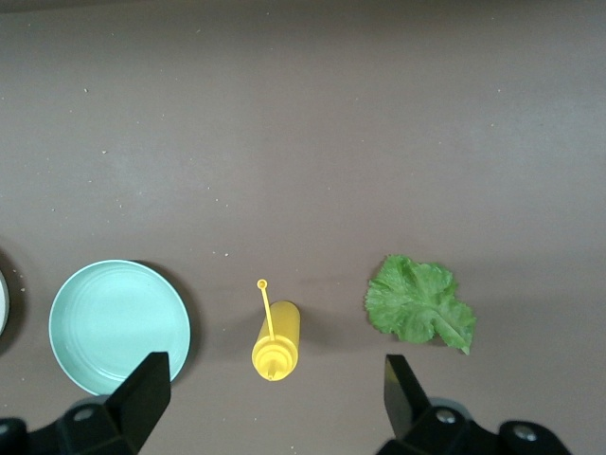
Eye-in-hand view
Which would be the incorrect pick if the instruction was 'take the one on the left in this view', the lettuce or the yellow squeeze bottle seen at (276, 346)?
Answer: the lettuce
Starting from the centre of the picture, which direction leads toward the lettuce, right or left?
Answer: right
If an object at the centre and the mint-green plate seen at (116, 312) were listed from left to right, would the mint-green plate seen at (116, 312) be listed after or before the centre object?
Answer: before
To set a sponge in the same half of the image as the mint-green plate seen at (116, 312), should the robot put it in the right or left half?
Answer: left
